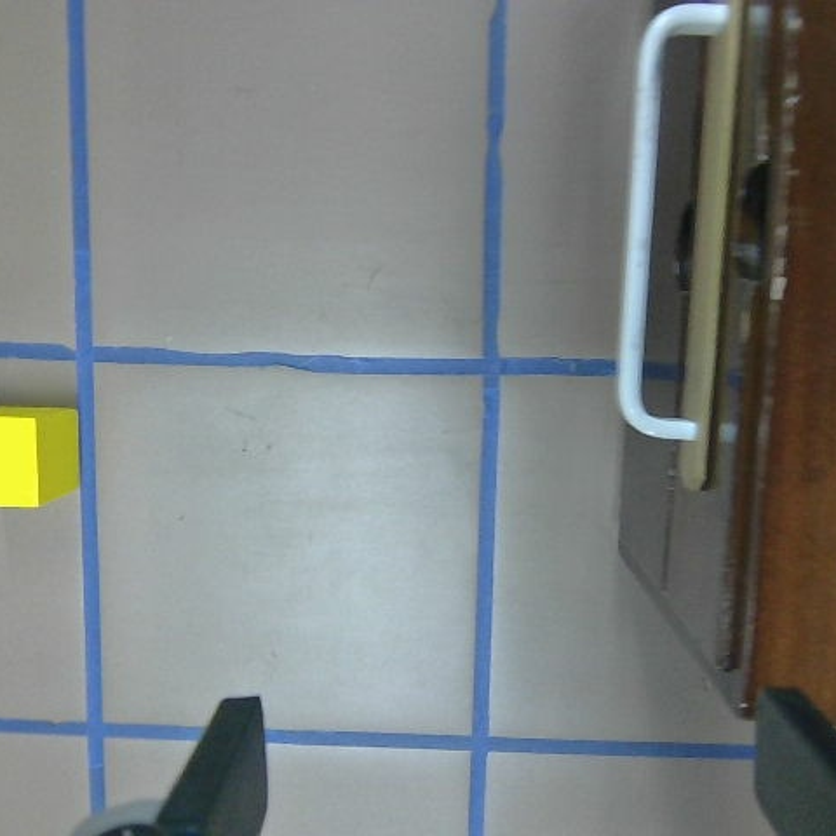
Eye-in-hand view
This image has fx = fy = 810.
- From the wrist camera, does the block show up left or right of the gripper? Answer in a sentence.
- For the block, it's left.
- How far in front of the tool tip does the block sit along the tool axis, ignoring sideways offset? Tell me briefly.
- 27.0 centimeters forward.
- Where is the block vertically relative to where my hand is pointing, in the wrist camera image? Answer in a sentence.
- You need 1.2 centimeters up.
